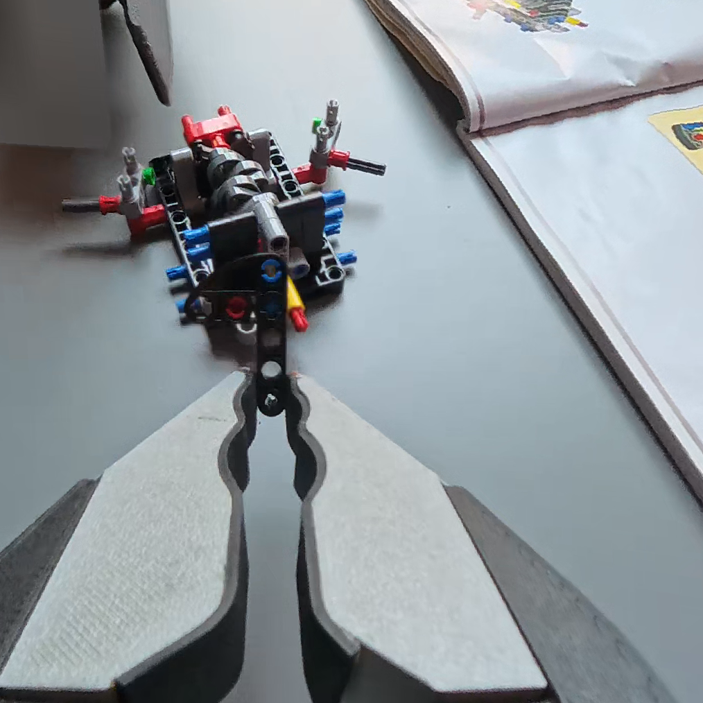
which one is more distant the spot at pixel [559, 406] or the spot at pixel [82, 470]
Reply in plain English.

The spot at pixel [559, 406].

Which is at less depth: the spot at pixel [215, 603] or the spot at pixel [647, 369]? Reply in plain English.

Going with the spot at pixel [215, 603].

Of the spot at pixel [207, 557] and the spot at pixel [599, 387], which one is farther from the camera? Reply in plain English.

The more distant is the spot at pixel [599, 387].

